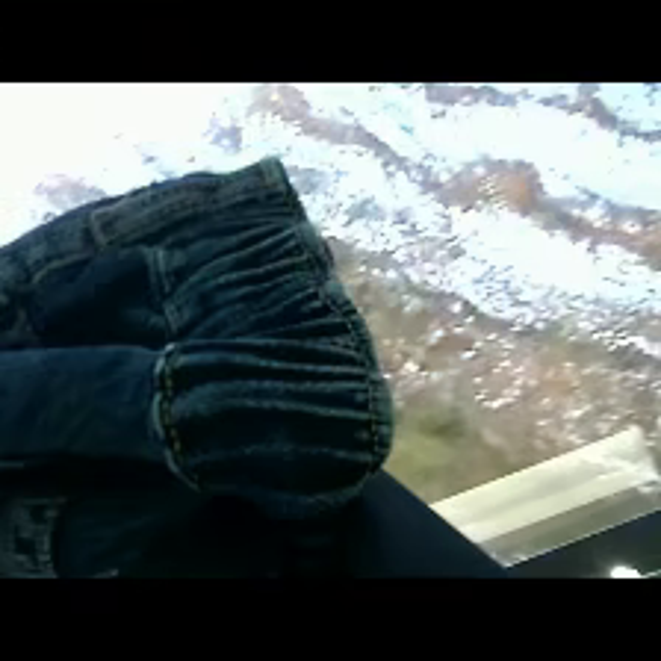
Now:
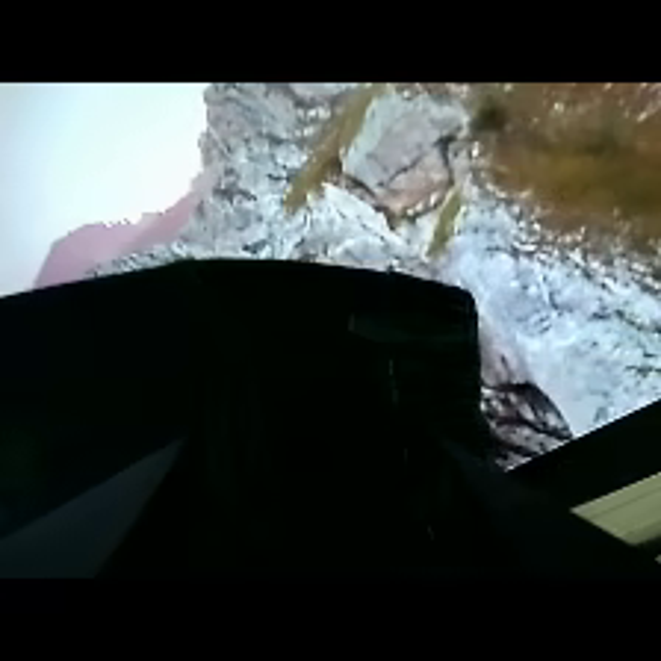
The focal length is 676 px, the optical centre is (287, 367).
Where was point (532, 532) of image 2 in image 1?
on the gripper
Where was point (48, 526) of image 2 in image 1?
on the gripper
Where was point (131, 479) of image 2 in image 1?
on the gripper
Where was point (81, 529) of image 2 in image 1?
on the gripper
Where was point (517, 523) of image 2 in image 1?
on the gripper
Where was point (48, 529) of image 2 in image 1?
on the gripper
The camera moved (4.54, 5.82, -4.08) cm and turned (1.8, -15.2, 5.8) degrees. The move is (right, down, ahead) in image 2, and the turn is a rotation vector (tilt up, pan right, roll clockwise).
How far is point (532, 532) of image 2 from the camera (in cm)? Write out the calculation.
Match in image 1: it moves with the camera, so can't triangulate
Estimated depth ~ 11.5 cm
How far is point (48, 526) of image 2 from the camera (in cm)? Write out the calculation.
Match in image 1: it moves with the camera, so can't triangulate
Estimated depth ~ 11.6 cm
